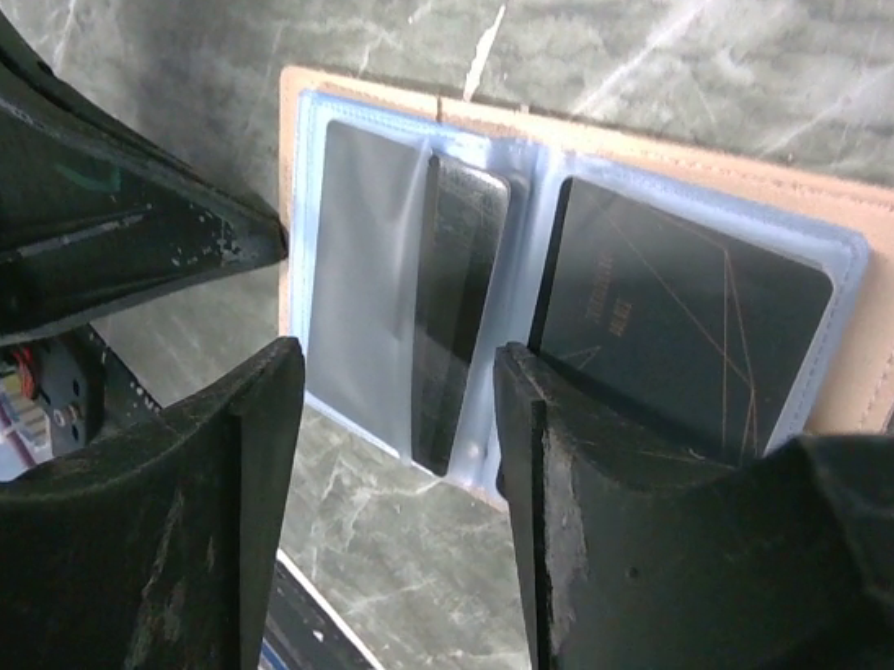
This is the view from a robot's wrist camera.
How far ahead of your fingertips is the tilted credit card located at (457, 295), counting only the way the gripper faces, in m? roughly 0.012m
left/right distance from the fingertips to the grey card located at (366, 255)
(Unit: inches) left 0.5in
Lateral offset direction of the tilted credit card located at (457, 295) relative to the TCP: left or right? right
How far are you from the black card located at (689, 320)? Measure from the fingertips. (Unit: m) roughly 0.062m
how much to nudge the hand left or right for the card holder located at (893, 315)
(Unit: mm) right 83mm
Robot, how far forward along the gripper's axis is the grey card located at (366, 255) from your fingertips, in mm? roughly 30mm
